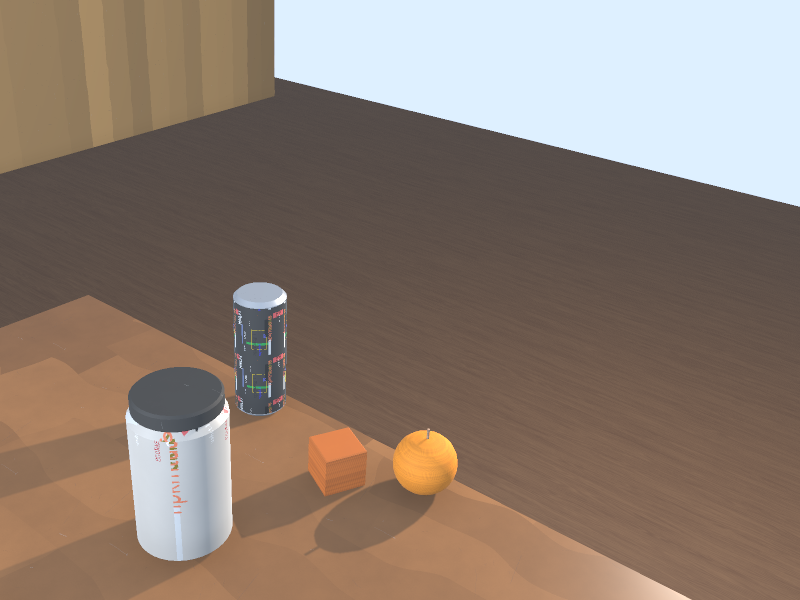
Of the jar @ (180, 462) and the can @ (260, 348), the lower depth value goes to the jar.
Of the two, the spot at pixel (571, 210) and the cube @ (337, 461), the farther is the spot at pixel (571, 210).
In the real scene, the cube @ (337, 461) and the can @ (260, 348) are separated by 0.5 feet, point to point.
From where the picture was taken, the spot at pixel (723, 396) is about 8.8 feet away.
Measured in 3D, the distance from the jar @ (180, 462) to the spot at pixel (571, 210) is 12.4 feet.
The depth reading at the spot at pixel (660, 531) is 6.8 feet.
